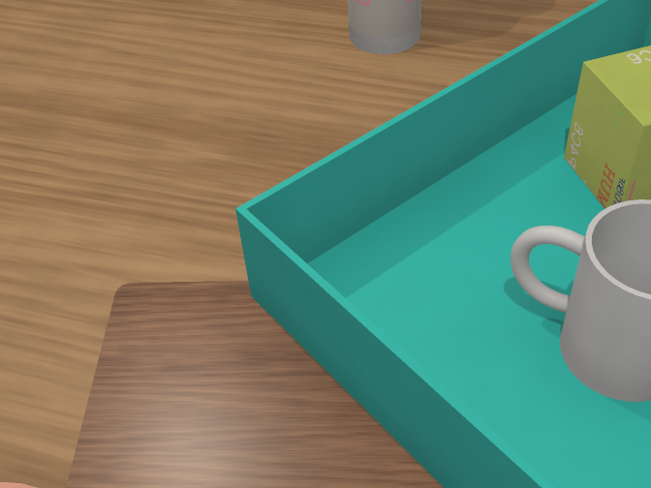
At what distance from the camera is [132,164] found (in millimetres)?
610

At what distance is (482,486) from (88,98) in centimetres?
44.4

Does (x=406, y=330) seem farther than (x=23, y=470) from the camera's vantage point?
Yes

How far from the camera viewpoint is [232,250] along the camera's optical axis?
0.55 metres

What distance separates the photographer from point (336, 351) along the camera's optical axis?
45.0 centimetres

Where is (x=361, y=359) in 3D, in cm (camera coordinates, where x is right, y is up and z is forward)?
(1.8, -5.9, 42.8)

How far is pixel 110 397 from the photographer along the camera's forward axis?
47.3 centimetres

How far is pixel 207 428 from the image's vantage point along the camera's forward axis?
456mm

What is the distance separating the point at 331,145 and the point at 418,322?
0.571 feet

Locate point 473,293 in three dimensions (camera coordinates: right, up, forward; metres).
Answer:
(0.089, -0.030, 0.507)

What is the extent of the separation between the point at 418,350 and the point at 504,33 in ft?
1.10

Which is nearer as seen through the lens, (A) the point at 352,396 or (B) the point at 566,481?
(B) the point at 566,481

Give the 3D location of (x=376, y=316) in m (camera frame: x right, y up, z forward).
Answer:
(0.030, -0.043, 0.499)

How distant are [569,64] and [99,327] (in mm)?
370

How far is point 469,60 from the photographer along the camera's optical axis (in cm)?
67.6

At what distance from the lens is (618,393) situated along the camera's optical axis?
448mm

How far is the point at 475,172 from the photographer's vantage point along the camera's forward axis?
1.904 ft

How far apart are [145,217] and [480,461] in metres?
0.30

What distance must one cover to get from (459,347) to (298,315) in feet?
0.31

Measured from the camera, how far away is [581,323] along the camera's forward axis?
43.7cm
